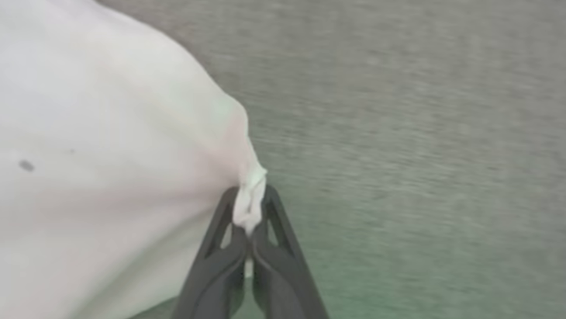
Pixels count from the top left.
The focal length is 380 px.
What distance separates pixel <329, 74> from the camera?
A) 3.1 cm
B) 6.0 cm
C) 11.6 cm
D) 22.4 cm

C

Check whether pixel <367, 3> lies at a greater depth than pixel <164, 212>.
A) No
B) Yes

B

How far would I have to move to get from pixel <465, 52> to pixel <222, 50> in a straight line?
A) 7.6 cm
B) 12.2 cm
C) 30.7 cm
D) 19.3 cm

A

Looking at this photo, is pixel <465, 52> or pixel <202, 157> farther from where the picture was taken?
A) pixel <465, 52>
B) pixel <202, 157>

A

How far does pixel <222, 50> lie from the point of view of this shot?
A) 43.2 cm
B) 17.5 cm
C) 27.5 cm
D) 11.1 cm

D

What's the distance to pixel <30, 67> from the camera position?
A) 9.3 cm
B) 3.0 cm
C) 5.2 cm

A

